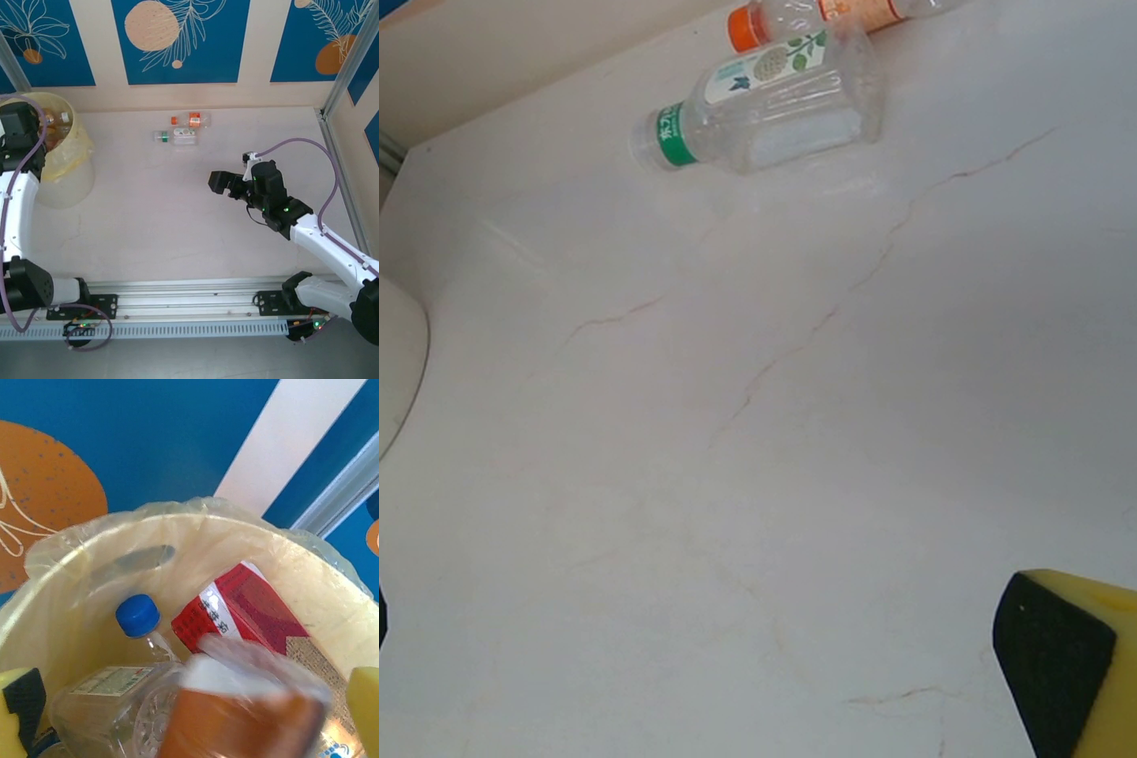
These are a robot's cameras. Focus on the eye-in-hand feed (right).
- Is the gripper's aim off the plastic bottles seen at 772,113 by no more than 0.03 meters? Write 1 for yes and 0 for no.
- 0
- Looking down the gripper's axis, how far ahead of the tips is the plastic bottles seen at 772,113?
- The plastic bottles seen at 772,113 is 32.4 centimeters ahead.
